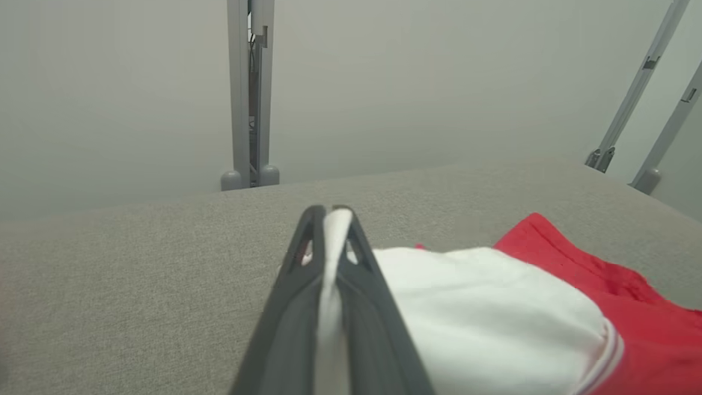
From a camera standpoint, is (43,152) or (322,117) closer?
(43,152)

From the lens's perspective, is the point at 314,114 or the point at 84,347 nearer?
the point at 84,347

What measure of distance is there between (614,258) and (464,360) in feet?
1.19

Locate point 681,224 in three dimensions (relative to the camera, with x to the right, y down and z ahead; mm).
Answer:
(433, 36, 484)

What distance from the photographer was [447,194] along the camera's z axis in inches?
18.17

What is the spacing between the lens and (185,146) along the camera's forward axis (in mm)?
631

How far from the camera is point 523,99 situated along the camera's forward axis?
87.7cm

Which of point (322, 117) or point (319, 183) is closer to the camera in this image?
point (319, 183)

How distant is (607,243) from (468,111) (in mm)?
499

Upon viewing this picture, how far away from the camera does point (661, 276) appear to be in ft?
1.22

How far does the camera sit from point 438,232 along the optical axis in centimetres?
38.1

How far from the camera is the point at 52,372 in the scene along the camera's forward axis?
209 mm

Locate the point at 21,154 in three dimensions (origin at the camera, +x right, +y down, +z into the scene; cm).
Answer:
(-51.4, -6.7, 53.3)

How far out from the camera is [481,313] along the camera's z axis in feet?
0.38

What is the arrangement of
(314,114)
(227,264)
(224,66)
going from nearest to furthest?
(227,264)
(224,66)
(314,114)

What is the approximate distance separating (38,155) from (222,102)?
299 mm

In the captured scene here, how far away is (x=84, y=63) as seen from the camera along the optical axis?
0.50 meters

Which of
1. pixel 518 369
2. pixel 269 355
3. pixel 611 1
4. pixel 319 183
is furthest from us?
pixel 611 1

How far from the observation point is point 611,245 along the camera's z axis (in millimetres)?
405

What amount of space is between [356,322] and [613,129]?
1257 millimetres

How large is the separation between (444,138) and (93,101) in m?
0.69

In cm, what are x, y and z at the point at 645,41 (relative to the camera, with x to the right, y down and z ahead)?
(73.9, -39.2, 91.5)

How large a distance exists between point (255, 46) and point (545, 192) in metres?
0.50
